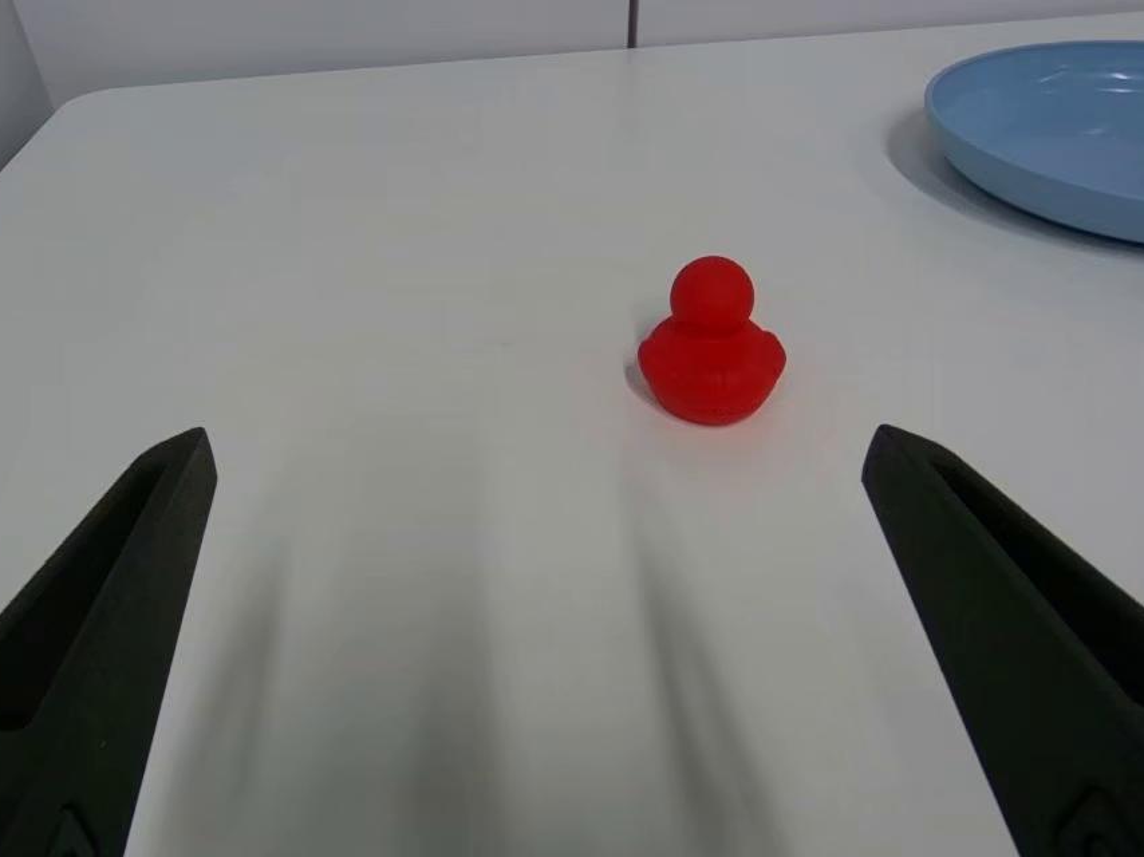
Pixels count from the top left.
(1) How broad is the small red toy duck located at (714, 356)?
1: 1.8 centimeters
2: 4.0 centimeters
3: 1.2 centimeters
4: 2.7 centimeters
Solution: 2: 4.0 centimeters
